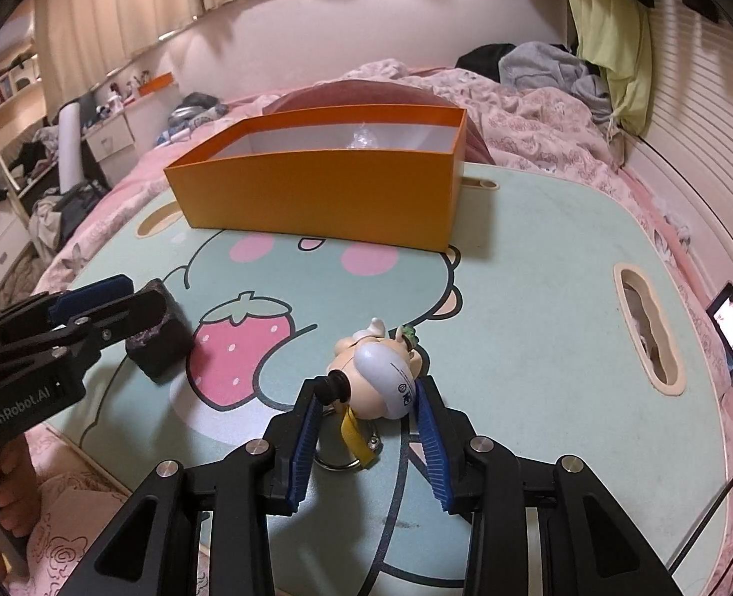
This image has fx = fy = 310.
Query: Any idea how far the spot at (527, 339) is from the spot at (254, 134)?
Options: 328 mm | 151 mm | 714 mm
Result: 328 mm
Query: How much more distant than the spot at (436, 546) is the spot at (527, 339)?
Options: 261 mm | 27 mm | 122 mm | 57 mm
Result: 57 mm
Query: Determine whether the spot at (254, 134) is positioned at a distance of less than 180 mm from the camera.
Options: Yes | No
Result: No
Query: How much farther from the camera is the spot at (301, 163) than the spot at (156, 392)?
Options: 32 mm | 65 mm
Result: 32 mm
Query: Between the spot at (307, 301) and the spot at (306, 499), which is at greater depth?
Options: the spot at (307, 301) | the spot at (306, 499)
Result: the spot at (307, 301)
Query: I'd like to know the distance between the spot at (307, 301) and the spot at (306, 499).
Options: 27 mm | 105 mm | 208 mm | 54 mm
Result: 105 mm
